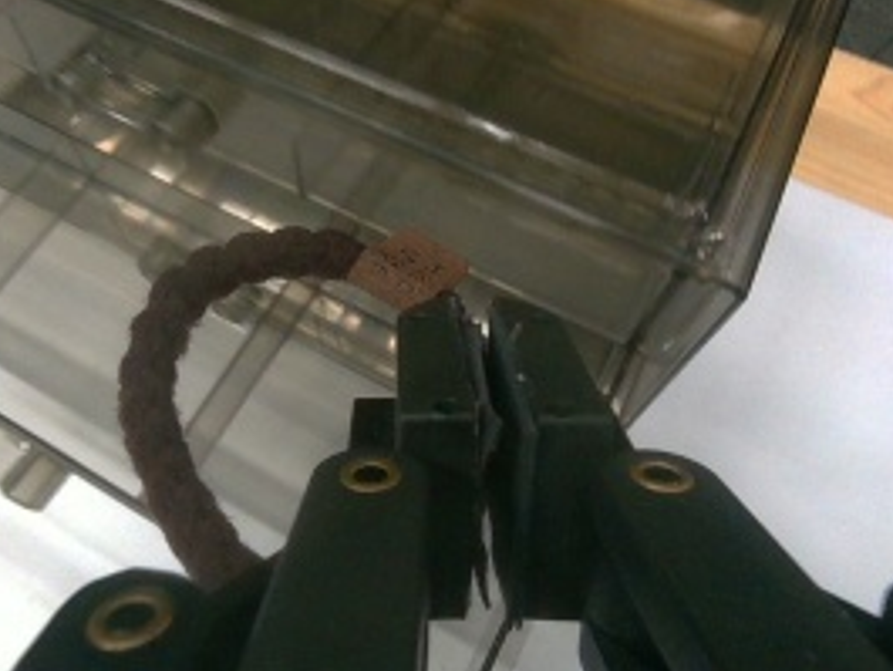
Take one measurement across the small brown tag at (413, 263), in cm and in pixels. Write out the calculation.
Actual size ≈ 1.2 cm
Edge pixels: (390, 302), (427, 241)
Size in pixels = √((427 - 390)² + (302 - 241)²) = 71 px
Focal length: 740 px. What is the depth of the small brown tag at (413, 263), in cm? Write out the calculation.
Distance from the camera = focal length · actual size / size in pixels = 740 · 1.2 / 71 = 12.5 cm
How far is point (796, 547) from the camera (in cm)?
19.3
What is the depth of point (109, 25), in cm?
13.6
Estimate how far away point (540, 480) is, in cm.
7.6
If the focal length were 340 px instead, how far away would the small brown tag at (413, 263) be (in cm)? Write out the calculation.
Distance from the camera = focal length · actual size / size in pixels = 340 · 1.2 / 71 = 5.7 cm
